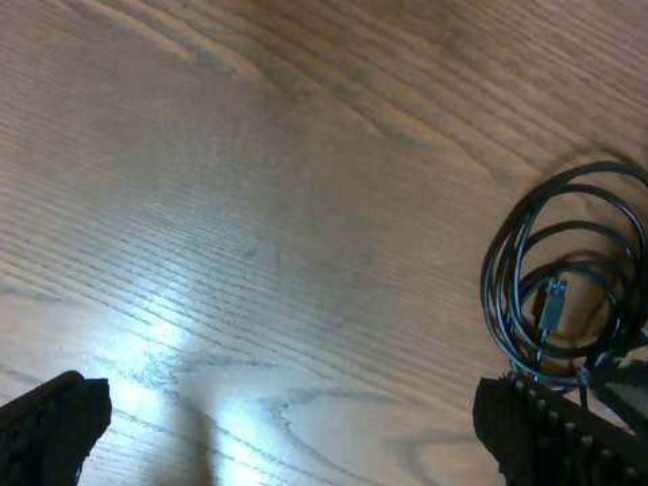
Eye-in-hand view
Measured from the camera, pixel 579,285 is 35.4 cm away.
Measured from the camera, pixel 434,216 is 32.4 cm away.
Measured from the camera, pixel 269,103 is 29.1 cm away.
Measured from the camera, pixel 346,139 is 30.3 cm away.
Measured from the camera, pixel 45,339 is 29.6 cm away.
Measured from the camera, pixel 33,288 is 28.8 cm away.
